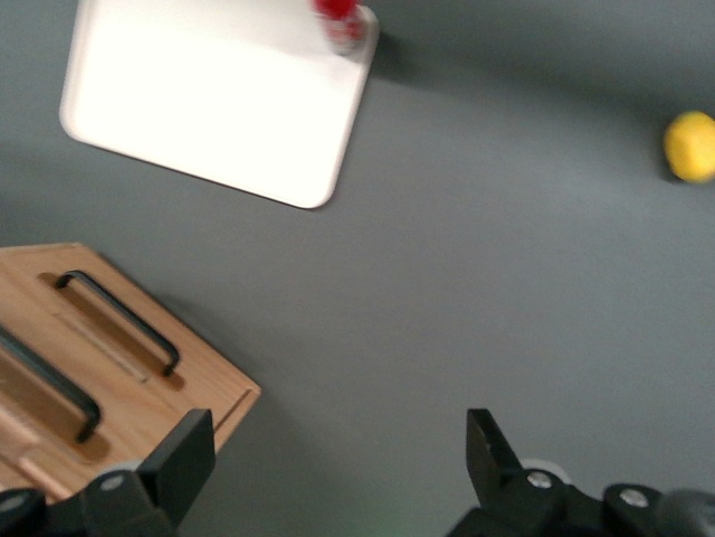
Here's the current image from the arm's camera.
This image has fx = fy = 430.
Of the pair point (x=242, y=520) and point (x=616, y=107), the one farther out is point (x=242, y=520).
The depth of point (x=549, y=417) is 62.0 centimetres.
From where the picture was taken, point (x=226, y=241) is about 60.7 centimetres away.
